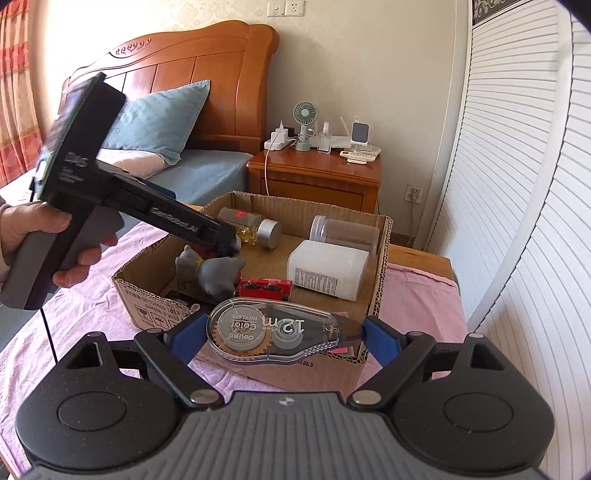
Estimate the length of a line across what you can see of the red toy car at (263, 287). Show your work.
Real size ≈ 5.3 cm
Edges: (237, 286), (291, 290)
Apparent size = √((291 - 237)² + (290 - 286)²) = 54 px
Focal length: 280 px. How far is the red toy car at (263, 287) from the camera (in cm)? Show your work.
Distance = focal length · real size / apparent size = 280 · 5.3 / 54 = 27.5 cm
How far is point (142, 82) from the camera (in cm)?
111.0
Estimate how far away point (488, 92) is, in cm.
61.0
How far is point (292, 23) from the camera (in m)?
0.909
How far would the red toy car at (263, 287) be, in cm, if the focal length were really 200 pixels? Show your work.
Distance = focal length · real size / apparent size = 200 · 5.3 / 54 = 19.6 cm
